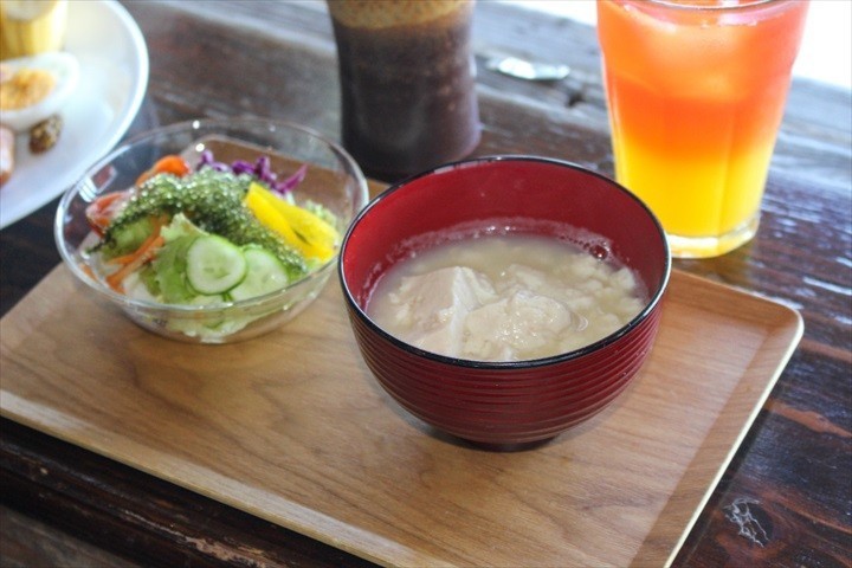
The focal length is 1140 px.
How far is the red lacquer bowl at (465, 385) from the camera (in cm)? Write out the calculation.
Endpoints: (337, 271), (670, 271)
Real size ≈ 12.3 cm
Size in the image = 670 − 337 = 333 px
Depth = focal length × real size ÷ size in the image = 1140 × 12.3 ÷ 333 = 42.1 cm
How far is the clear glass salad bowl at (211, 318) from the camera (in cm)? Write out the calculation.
Endpoints: (57, 207), (363, 207)
Real size ≈ 15.0 cm
Size in the image = 363 − 57 = 306 px
Depth = focal length × real size ÷ size in the image = 1140 × 15.0 ÷ 306 = 55.9 cm
